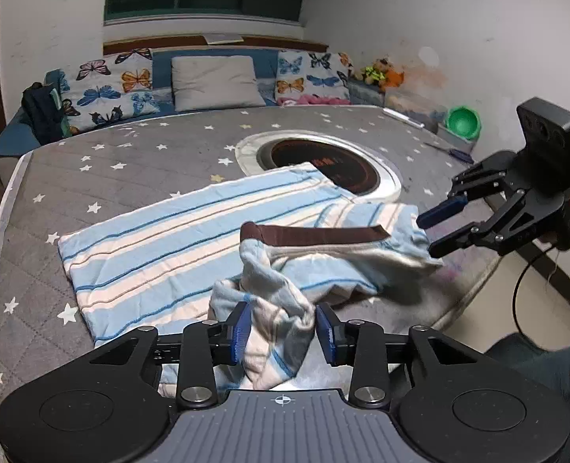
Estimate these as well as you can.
point (48,344) distance from viewpoint: 0.19 m.
grey pillow pixel: (213,81)
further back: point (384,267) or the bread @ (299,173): Not in view.
depth at point (373,94): 2.03 m.
